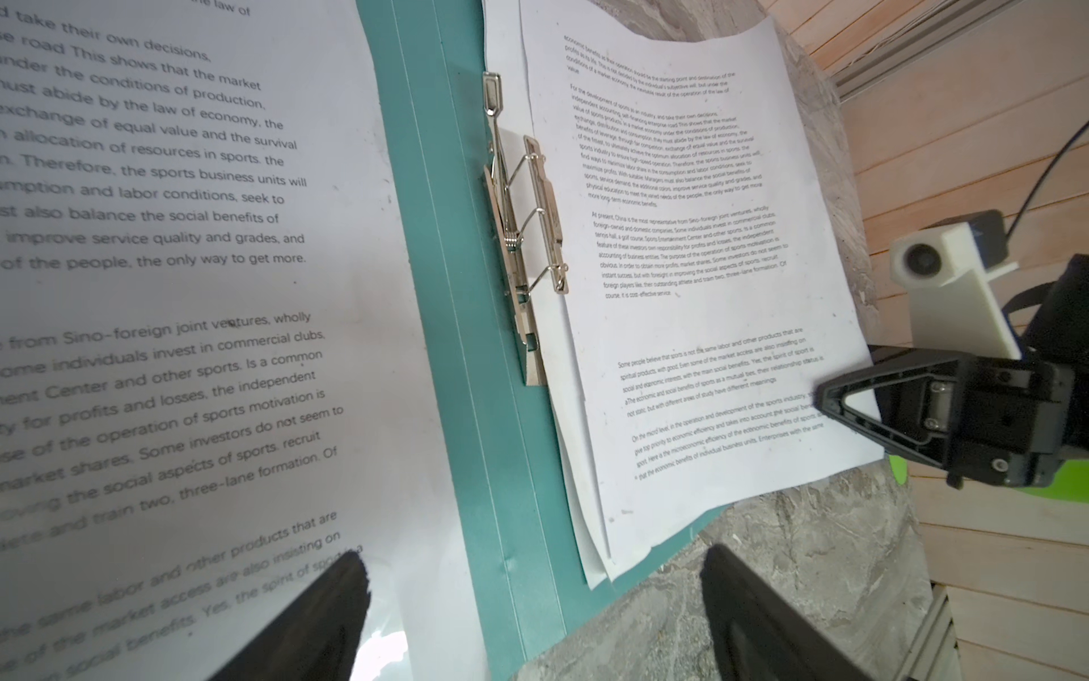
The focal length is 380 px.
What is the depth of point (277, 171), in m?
0.134
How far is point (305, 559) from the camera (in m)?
0.123
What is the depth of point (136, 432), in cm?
10.6
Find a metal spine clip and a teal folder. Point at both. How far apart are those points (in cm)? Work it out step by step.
Metal spine clip: at (497, 180), depth ≈ 18.1 cm
Teal folder: at (535, 597), depth ≈ 16.7 cm
Offset in the image plane ≈ 17.7 cm
Depth offset = 18.1 - 16.7 = 1.4 cm
Total distance = sqrt(offset in the image plane^2 + depth offset^2) = sqrt(17.7^2 + 1.4^2) = 17.8 cm
